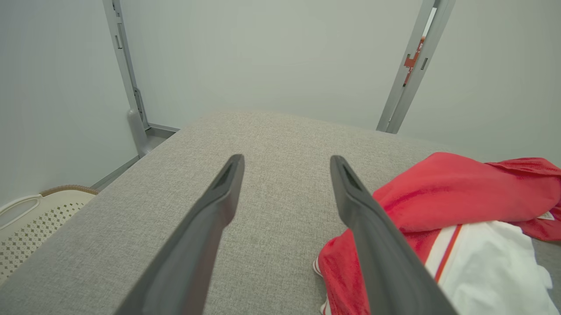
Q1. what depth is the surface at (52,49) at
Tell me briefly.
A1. The camera is separated from the surface at (52,49) by 43.5 centimetres.

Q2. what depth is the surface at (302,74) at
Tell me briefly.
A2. The camera is separated from the surface at (302,74) by 71.4 centimetres.

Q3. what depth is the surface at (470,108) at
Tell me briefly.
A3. The camera is separated from the surface at (470,108) by 66.3 centimetres.

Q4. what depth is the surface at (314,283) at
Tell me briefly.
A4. The camera is separated from the surface at (314,283) by 18.7 centimetres.

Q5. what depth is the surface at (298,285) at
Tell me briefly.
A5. The camera is separated from the surface at (298,285) by 18.5 centimetres.

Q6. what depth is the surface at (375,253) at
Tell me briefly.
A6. The camera is separated from the surface at (375,253) by 6.2 centimetres.

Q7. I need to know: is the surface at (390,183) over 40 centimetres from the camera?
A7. no

